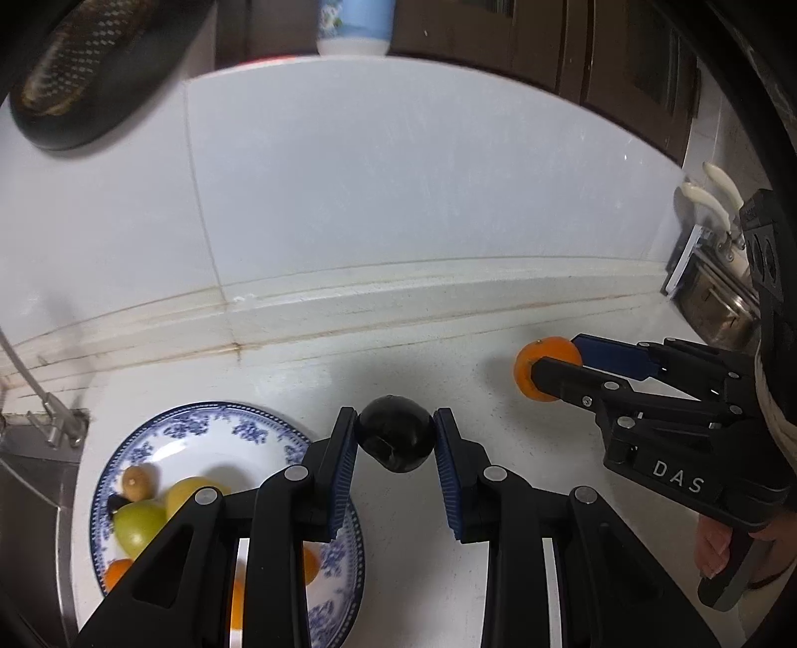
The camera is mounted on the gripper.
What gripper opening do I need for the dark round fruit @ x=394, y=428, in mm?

29 mm

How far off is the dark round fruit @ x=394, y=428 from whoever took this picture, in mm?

105 mm

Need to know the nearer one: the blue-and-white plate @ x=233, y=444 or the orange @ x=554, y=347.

the orange

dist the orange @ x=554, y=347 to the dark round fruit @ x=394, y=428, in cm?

11.2 cm

